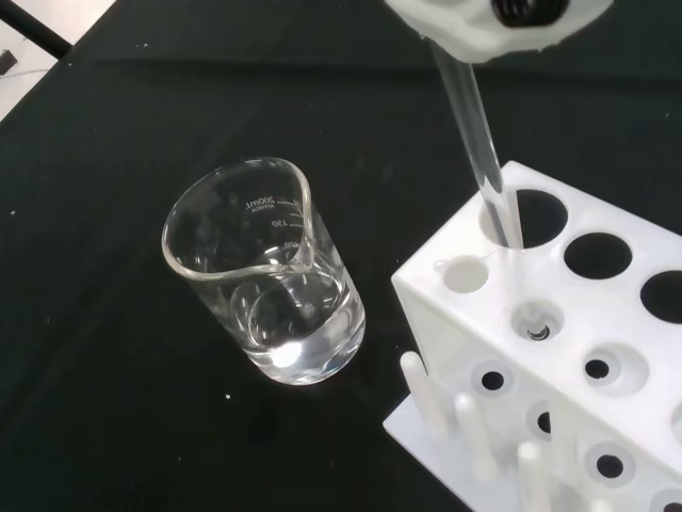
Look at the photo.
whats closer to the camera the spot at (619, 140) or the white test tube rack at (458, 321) white test tube rack at (458, 321)
